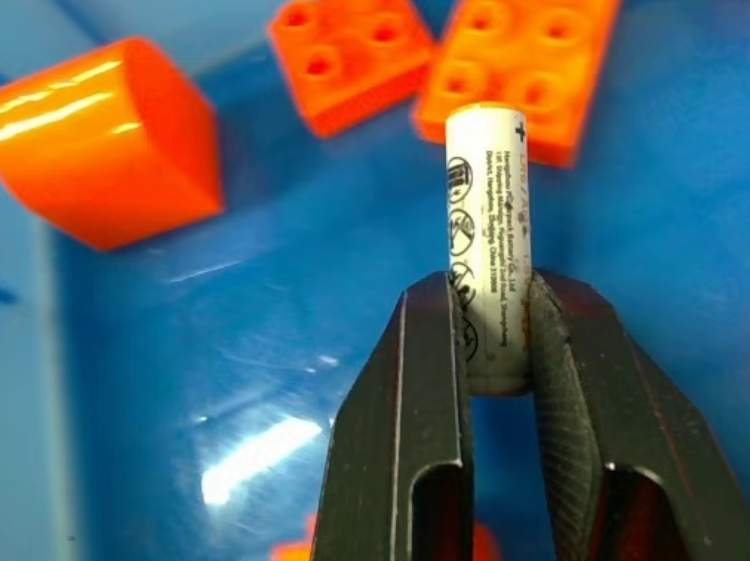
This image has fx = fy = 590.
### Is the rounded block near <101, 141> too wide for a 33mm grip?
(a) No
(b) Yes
b

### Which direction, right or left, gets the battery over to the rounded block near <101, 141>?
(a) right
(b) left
b

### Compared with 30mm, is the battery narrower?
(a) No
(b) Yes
b

